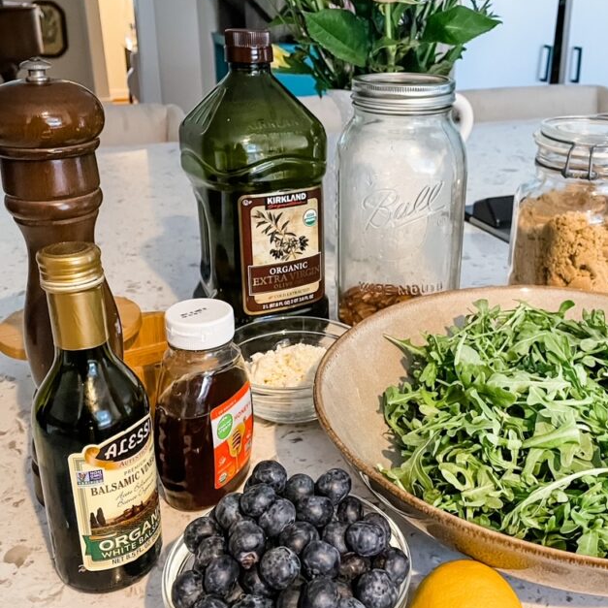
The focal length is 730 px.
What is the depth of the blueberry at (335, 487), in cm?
50.5
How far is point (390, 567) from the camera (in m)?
0.46
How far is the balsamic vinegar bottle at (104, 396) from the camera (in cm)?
45.3
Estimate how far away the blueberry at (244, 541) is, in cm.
45.1
